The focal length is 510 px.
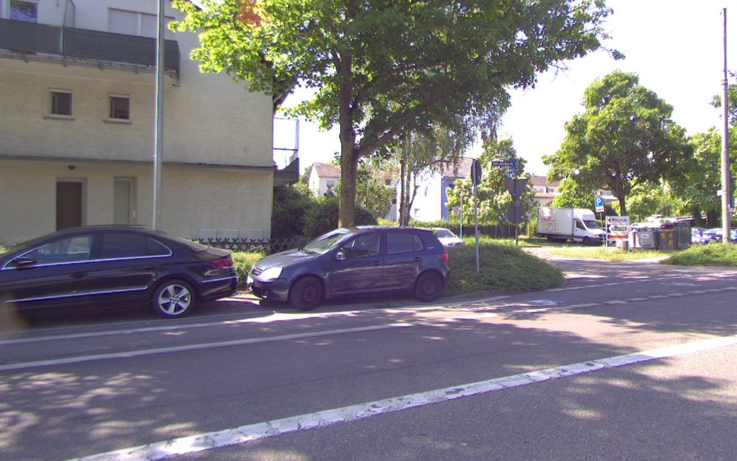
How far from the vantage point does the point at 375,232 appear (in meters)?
10.3

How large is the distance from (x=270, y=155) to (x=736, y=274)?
16.0 m

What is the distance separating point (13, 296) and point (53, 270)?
580mm

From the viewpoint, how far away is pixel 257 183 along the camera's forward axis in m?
18.7

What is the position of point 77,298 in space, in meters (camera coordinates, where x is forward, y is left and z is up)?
(8.13, 4.32, -0.97)

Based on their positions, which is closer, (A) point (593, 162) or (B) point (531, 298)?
(B) point (531, 298)

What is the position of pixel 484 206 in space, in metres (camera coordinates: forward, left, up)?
(41.53, -9.69, 1.93)

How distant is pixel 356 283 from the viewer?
996 centimetres

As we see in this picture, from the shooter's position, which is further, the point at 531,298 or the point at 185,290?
the point at 531,298

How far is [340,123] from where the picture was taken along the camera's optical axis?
13.1m

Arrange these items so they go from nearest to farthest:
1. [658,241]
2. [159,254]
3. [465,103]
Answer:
1. [159,254]
2. [465,103]
3. [658,241]

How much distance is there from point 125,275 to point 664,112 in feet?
84.7

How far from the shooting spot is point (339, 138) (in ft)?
43.0

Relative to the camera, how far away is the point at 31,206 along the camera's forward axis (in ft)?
56.0

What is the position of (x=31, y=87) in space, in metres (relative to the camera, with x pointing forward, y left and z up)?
(16.66, 10.34, 4.27)

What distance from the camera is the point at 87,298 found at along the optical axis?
818cm

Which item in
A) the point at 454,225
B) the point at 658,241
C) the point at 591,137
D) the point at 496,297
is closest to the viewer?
the point at 496,297

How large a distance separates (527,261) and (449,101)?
15.7 ft

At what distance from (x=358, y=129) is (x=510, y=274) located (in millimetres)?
5506

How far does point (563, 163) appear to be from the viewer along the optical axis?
26301 mm

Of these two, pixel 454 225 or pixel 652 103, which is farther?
pixel 454 225

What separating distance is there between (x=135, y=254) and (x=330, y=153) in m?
6.96

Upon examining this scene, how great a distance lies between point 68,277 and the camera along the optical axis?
8066 millimetres
